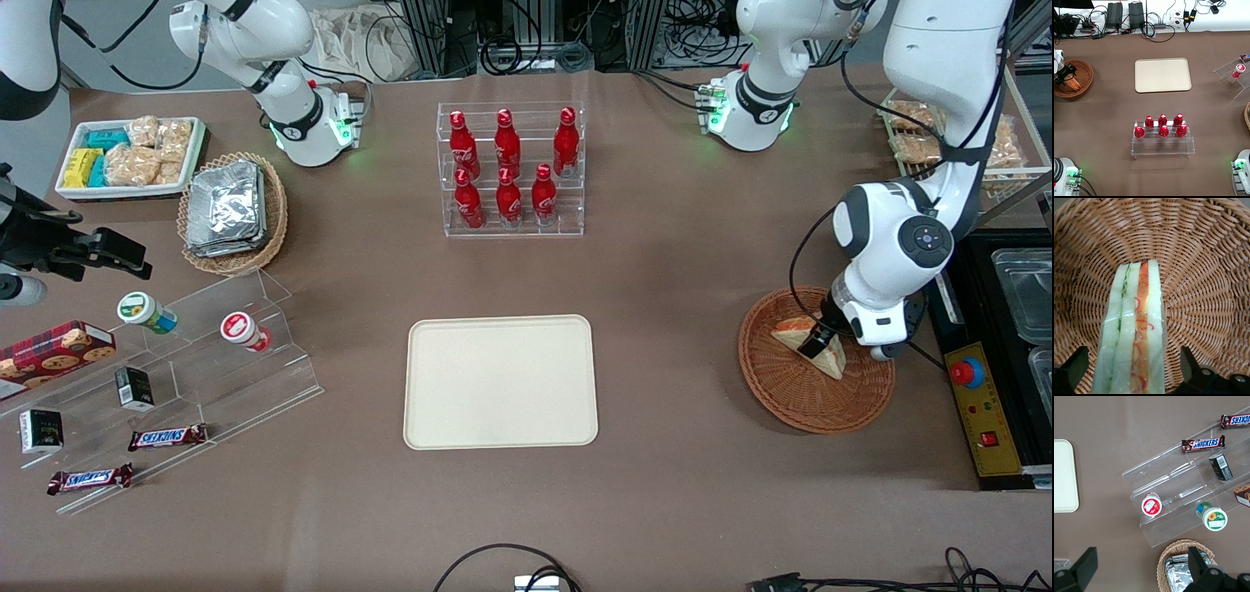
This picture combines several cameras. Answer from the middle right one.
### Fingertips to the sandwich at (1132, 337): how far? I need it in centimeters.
Close to 4.4 centimeters.

